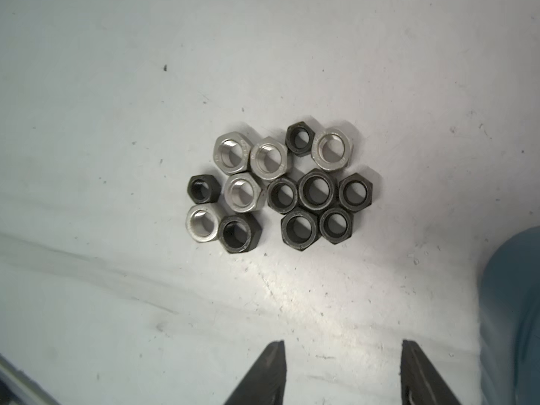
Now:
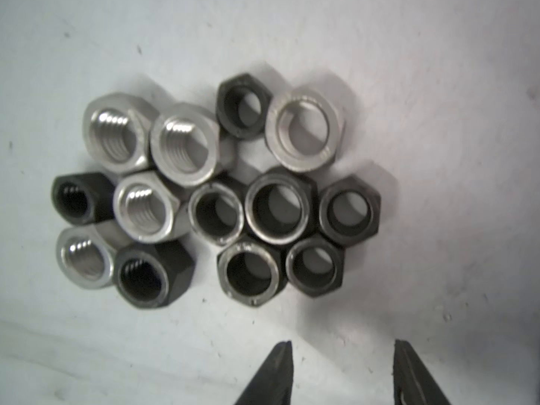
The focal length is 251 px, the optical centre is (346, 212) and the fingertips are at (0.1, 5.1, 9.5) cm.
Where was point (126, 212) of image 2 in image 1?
[230, 194]
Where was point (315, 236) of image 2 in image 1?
[336, 207]
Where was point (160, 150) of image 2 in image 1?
[254, 160]
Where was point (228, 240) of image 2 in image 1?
[288, 210]
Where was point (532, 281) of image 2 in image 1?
[465, 237]
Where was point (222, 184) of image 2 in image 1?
[286, 179]
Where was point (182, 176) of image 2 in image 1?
[265, 174]
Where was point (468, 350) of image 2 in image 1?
[431, 284]
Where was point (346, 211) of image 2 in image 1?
[353, 195]
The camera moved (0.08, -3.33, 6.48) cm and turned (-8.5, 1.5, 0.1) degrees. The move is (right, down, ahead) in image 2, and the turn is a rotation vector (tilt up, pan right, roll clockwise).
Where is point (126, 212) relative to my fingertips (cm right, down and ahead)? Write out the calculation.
In image 1: (230, 194)
Lens distortion: small
Without the rotation = (230, 194) rotated by (8.5, -1.5, -0.1) degrees = (219, 156)
Disparity in x = 219 - 126 = 93 px
Pixels from centre = 219 - 346 = -127 px
Depth = (focal length * move right - pixels from centre * move ahead) / disparity = (251 * 0.08 - (-127) * 6.48) / 93 = (20.08 - (-822.96)) / 93 = 843.04 / 93 = 9.1 cm
Right of the camera = (x - centre x) * depth / focal length = (126 - 346) * 9.1 / 251 = -8.0 cm
Down from the camera = (y - centre y) * depth / focal length = (212 - 212) * 9.1 / 251 = 0.0 cm
From the fingertips = (right, down, depth) - fingertips = (-8.0, 0.0, 9.1) - (0.1, 5.1, 9.5) = (-8.1, -5.1, -0.4) cm
Between the fingers? no
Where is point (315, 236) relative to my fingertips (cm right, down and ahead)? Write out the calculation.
In image 1: (336, 207)
Lens distortion: small
Without the rotation = (336, 207) rotated by (8.5, -1.5, -0.1) degrees = (329, 169)
Disparity in y = 169 - 236 = -67 px
Pixels from centre = 169 - 212 = -43 px
Depth = (focal length * move down - pixels from centre * move ahead) / disparity = (251 * (-3.33) - (-43) * 6.48) / (-67) = (-835.83 - (-278.64)) / (-67) = -557.19 / (-67) = 8.3 cm
Right of the camera = (x - centre x) * depth / focal length = (315 - 346) * 8.3 / 251 = -1.0 cm
Down from the camera = (y - centre y) * depth / focal length = (236 - 212) * 8.3 / 251 = 0.8 cm
From the fingertips = (right, down, depth) - fingertips = (-1.0, 0.8, 8.3) - (0.1, 5.1, 9.5) = (-1.1, -4.3, -1.2) cm
Between the fingers? no
